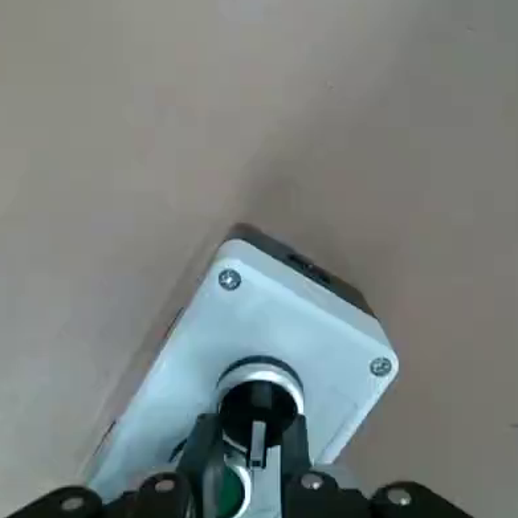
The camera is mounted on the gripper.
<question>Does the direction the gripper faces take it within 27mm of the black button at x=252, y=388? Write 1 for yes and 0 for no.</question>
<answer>1</answer>
